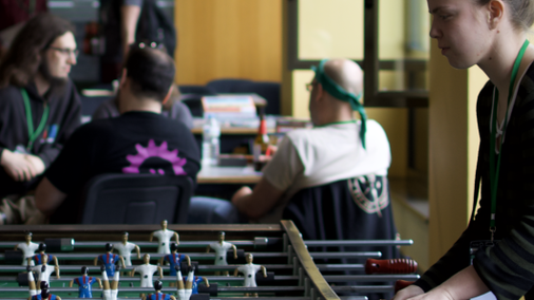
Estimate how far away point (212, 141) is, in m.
5.234
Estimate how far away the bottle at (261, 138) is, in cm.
530.7
